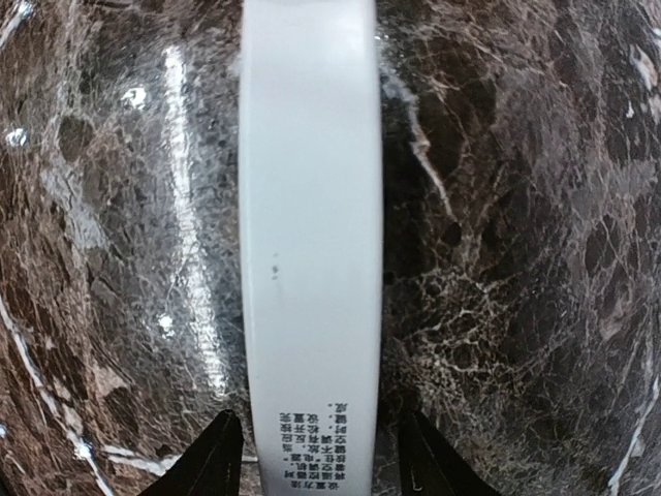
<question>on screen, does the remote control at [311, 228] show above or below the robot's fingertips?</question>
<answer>above</answer>
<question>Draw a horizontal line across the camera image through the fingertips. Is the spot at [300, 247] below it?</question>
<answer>no</answer>
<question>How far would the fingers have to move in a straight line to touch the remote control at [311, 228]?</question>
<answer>about 6 cm</answer>
